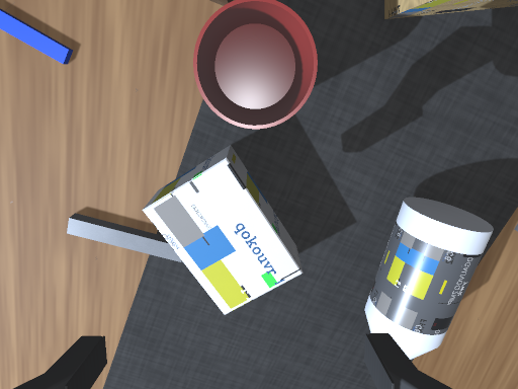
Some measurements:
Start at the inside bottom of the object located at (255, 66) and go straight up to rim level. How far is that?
~2.5 inches.
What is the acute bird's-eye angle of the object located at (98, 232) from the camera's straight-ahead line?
~71°.
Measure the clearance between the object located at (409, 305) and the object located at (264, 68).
~3.9 inches.
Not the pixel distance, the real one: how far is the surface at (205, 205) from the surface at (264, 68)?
~3.7 inches.
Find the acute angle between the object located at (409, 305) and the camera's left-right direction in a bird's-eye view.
~78°.
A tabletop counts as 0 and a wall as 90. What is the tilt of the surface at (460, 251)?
~1°.
